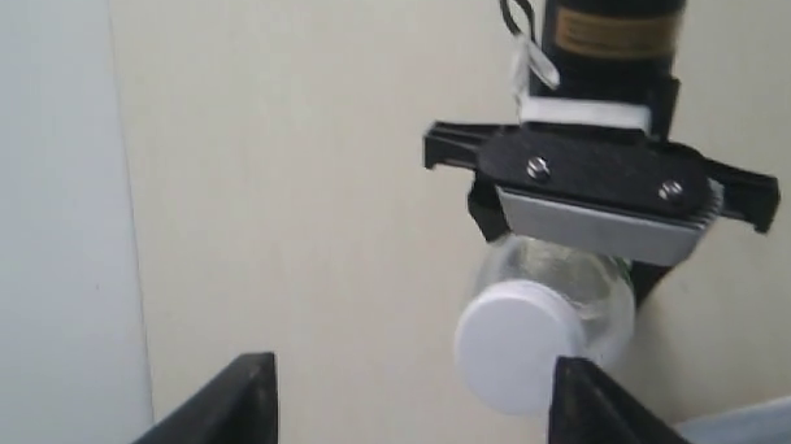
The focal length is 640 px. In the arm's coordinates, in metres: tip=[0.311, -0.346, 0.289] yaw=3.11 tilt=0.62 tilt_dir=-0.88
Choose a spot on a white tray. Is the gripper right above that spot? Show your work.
White tray: pixel (774, 443)
Going straight down, the gripper lands at: (543, 357)
Gap right in the image ≈ 0.075 m
Gap up in the image ≈ -0.066 m
Image right, in the arm's axes = (cos(yaw), sin(yaw)) = (cos(3.11), sin(3.11)) = (-1.000, 0.032)
Image up, in the arm's axes = (-sin(yaw), cos(yaw)) = (-0.032, -1.000)
Move = gap right * image right + gap up * image up = 0.075 * (-1.000, 0.032) + (-0.066) * (-0.032, -1.000) = (-0.073, 0.068) m
Target = tip + move = (0.311, -0.346) + (-0.073, 0.068) = (0.238, -0.278) m
Length of the move = sqrt((-0.073)^2 + 0.068^2) = 0.100 m
Lined up (within 0.02 m)? 0.100 >= 0.02, so no
